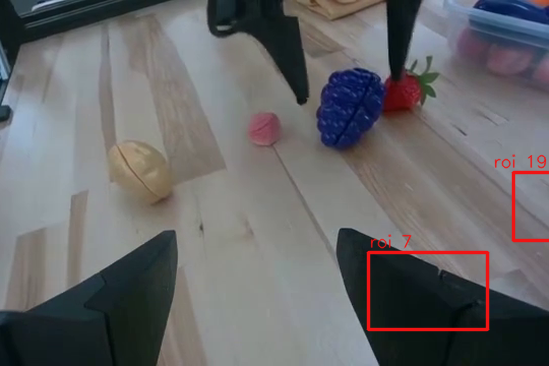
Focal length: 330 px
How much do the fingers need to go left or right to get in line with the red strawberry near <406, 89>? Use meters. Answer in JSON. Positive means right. {"right_m": 0.136}
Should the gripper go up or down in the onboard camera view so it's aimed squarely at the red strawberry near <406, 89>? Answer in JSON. {"result": "up"}
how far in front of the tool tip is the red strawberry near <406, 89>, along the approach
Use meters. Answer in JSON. {"result_m": 0.183}
